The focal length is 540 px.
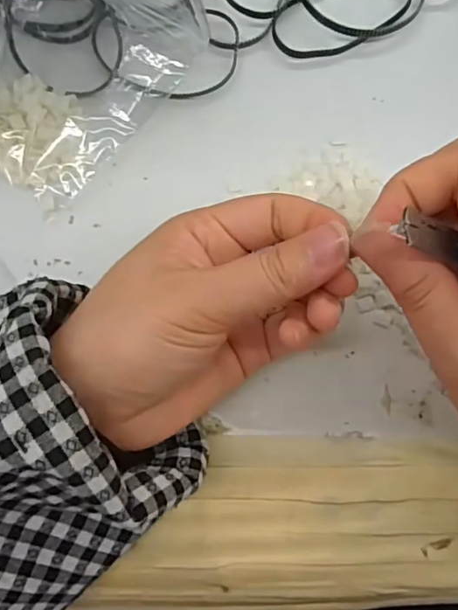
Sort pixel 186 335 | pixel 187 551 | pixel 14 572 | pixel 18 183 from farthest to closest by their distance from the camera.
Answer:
1. pixel 18 183
2. pixel 187 551
3. pixel 14 572
4. pixel 186 335

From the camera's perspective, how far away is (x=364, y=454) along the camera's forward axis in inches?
9.39

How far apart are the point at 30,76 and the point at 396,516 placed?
26.2cm

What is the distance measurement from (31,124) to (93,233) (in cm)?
5.8

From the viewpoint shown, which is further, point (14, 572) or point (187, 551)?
point (187, 551)

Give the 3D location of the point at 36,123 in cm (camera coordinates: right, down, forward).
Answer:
(-9.0, -8.5, 25.6)

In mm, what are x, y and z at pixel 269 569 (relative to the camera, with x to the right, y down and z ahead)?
(17, 110, 231)

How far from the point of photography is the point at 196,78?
250 millimetres

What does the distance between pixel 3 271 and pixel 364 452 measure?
185 millimetres

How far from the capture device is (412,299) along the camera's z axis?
0.553 ft

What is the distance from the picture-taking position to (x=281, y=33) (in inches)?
10.32

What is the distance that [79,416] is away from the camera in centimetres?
17.0

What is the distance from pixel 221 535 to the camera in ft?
0.757

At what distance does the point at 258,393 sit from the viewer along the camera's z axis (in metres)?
0.246

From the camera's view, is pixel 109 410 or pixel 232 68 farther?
pixel 232 68

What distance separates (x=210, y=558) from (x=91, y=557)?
4.8cm

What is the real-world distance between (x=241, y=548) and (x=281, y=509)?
22 mm

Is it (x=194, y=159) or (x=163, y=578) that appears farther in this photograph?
(x=194, y=159)

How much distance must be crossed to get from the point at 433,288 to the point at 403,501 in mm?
112

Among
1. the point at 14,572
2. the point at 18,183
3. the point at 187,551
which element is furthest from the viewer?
the point at 18,183

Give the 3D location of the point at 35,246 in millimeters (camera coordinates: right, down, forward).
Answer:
(-90, -28, 258)

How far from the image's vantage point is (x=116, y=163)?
254mm

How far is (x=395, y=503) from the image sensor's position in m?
0.233
